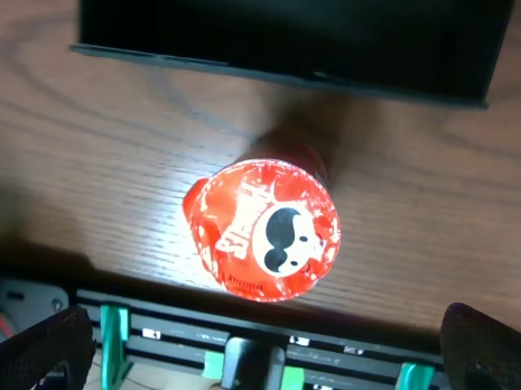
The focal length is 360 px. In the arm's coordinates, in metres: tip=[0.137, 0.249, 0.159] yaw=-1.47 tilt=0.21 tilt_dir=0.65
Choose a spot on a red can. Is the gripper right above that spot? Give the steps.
Red can: at (260, 212)
Where the gripper would land: (281, 233)
Error right in the image ≈ -0.009 m
Error up in the image ≈ 0.010 m
Image right, in the arm's axes = (cos(yaw), sin(yaw)) = (cos(-1.47), sin(-1.47)) = (0.101, -0.995)
Image up, in the arm's axes = (-sin(yaw), cos(yaw)) = (0.995, 0.101)
Move = error right × image right + error up × image up = -0.009 × (0.101, -0.995) + 0.010 × (0.995, 0.101) = (0.009, 0.010) m
Goal = tip + move = (0.137, 0.249) + (0.009, 0.010) = (0.146, 0.259) m
Length of the move = √(0.009² + 0.010²) = 0.013 m
Lined up (within 0.02 m)? 0.013 < 0.02, so yes
